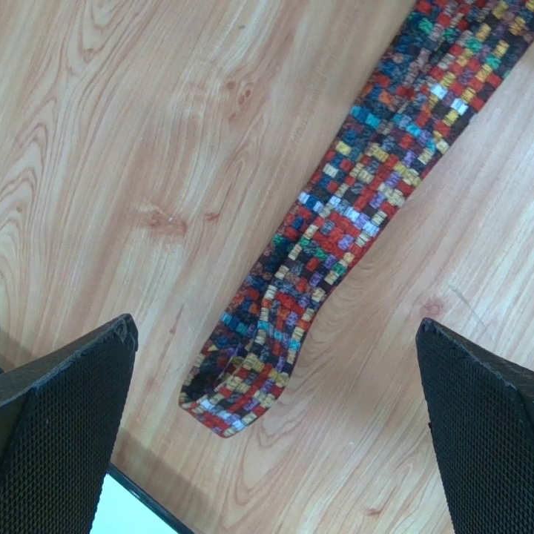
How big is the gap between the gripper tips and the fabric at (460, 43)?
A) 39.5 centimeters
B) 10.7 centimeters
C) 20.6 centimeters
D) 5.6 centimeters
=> C
